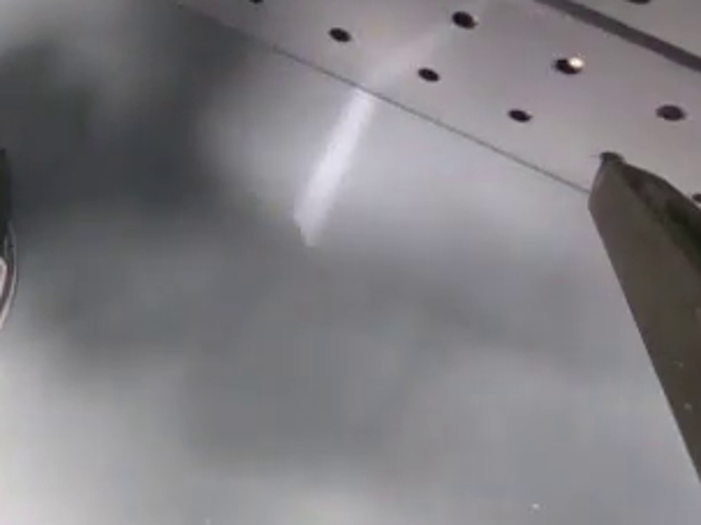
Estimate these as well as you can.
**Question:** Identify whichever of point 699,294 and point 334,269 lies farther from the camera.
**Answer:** Between point 699,294 and point 334,269, the object deeper in the scene is point 334,269.

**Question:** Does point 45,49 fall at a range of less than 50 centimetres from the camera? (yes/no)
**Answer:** yes

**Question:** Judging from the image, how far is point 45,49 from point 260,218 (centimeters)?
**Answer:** The actual distance between point 45,49 and point 260,218 is close to 7.9 centimetres.

